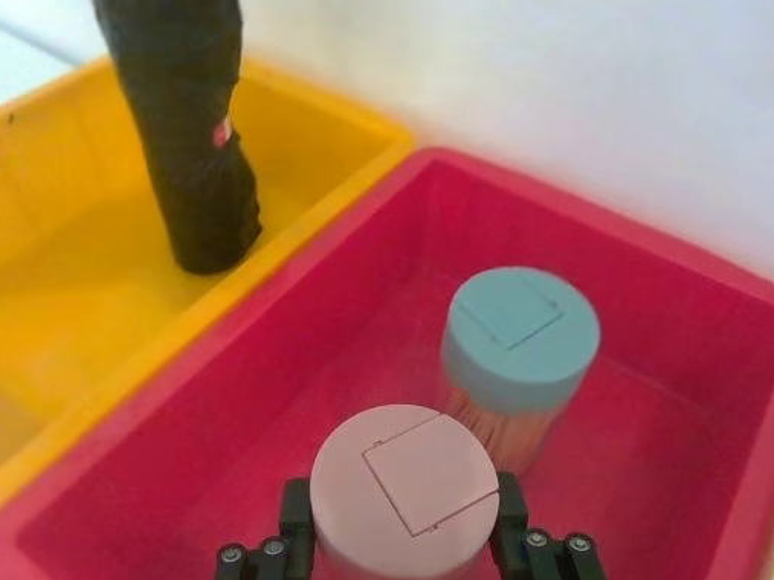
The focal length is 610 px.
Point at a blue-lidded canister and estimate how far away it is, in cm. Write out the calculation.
Position in the image: (521, 338)
Edges: (447, 324), (571, 398)
Span in pixels = sqrt((571 - 447)^2 + (398 - 324)^2) = 144 px
Real span ≈ 4.7 cm
Depth = focal length * real span / span in pixels = 610 * 4.7 / 144 = 19.9 cm
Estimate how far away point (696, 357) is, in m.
0.258
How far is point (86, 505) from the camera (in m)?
0.181
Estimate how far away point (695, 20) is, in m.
0.210
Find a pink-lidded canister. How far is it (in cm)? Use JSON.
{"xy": [403, 492], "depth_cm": 15.7}
